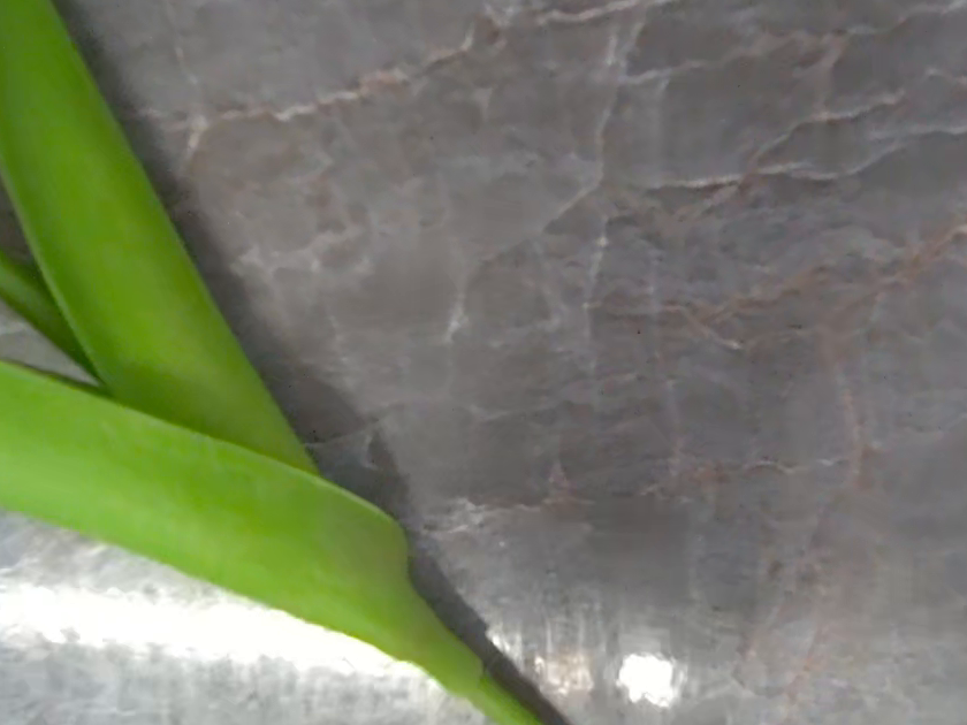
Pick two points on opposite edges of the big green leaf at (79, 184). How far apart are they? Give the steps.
Actual size ~ 1.5 cm
Opposite edges: (20, 218), (133, 154)
Size in pixels = sqrt((133 - 20)**2 + (218 - 154)**2) = 130 px
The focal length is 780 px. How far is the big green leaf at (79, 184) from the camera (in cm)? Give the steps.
Distance = focal length * actual size / size in pixels = 780 * 1.5 / 130 = 9.0 cm
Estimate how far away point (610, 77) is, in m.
0.101
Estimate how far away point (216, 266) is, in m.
0.108
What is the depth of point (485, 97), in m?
0.102
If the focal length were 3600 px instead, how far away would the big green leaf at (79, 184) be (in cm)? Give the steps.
Distance = focal length * actual size / size in pixels = 3600 * 1.5 / 130 = 41.5 cm
